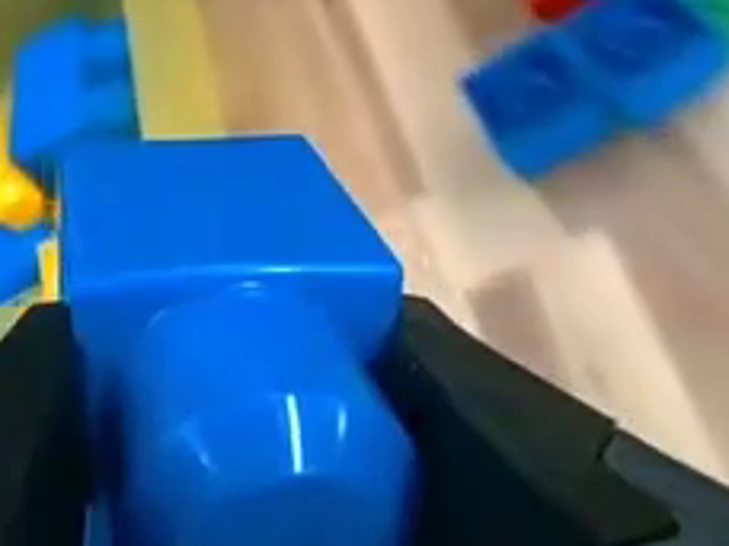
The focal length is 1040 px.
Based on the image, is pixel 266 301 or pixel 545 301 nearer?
pixel 266 301

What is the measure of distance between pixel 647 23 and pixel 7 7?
275 millimetres

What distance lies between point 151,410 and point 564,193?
0.254m

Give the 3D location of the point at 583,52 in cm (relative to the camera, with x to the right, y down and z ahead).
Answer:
(6.2, -6.4, 31.5)

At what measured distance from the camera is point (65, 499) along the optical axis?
0.268 feet

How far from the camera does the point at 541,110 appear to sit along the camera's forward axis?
0.316m

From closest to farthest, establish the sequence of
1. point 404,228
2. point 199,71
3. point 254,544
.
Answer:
point 254,544, point 404,228, point 199,71

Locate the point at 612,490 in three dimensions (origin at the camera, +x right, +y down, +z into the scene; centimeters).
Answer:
(1.5, 1.4, 7.3)

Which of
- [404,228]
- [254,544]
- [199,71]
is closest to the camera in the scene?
[254,544]

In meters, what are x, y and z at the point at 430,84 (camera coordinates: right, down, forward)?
(0.021, -0.066, 0.368)

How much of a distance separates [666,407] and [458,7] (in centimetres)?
15.8

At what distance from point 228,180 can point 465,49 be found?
265mm

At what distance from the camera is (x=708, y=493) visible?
0.245 ft

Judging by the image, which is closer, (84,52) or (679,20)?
(679,20)

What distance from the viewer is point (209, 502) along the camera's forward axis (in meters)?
0.083

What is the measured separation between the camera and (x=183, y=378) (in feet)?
0.290

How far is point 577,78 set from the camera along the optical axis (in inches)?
12.40

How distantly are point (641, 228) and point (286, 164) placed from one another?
0.691ft

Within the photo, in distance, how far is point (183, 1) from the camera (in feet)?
1.348

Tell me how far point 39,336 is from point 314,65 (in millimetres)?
317

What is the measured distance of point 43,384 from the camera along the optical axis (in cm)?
8.1

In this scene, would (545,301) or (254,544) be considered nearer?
(254,544)

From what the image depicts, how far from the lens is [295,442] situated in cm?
8.4
